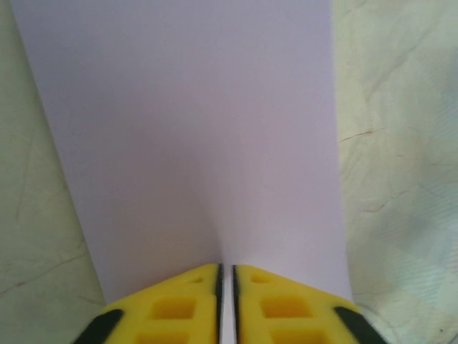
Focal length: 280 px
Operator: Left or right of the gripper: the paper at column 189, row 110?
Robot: left
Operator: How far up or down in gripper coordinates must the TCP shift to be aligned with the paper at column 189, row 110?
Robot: up by 0.053 meters
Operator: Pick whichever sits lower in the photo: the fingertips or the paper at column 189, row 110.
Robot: the fingertips
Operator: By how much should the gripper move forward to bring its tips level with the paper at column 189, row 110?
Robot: about 0.013 meters
